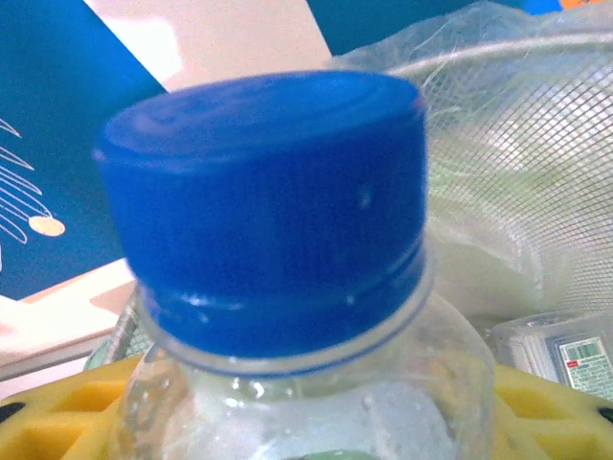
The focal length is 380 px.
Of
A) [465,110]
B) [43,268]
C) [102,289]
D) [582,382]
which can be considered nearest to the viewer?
[465,110]

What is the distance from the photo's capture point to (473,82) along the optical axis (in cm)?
15.8

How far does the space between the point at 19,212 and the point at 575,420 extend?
470mm

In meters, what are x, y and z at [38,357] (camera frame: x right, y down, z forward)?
(-0.467, 0.225, 0.654)

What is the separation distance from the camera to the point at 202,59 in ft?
0.88

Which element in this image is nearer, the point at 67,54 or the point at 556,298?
the point at 556,298

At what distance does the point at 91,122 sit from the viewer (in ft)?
1.00

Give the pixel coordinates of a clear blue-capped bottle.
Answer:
[263,206]

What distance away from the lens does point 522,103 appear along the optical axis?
15.6 cm

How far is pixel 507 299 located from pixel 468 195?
92 millimetres

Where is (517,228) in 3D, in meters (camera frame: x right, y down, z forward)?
(0.121, -0.001, 0.213)

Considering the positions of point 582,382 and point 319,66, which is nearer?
point 582,382

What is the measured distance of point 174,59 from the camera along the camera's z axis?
0.27 m

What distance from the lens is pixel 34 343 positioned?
0.64m

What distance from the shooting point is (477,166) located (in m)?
0.19

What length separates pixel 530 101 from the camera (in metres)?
0.15

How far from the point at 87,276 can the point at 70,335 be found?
0.21 m

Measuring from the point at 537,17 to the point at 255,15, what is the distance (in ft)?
0.56
